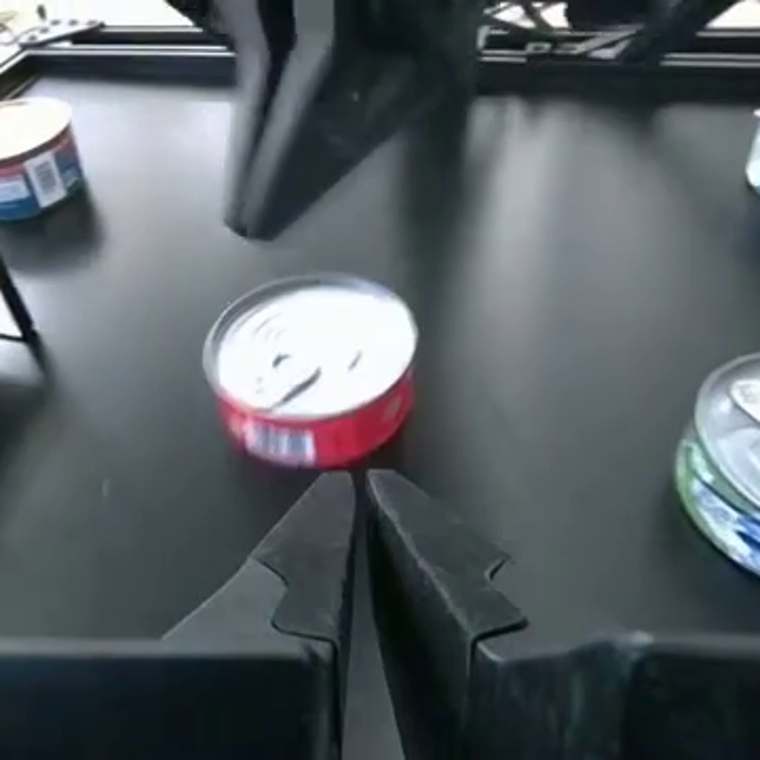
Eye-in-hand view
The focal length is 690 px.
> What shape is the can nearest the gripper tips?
A short, wide cylinder
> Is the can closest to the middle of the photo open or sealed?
It is sealed, with its pull-tab lid still on.
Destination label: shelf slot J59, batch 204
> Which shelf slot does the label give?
Slot J59
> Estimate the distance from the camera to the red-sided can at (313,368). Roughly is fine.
Approximately 257 millimetres.
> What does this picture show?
Several short metal cans sit spread out on a dark table, with black gripper jaws pointing in from the bottom edge.
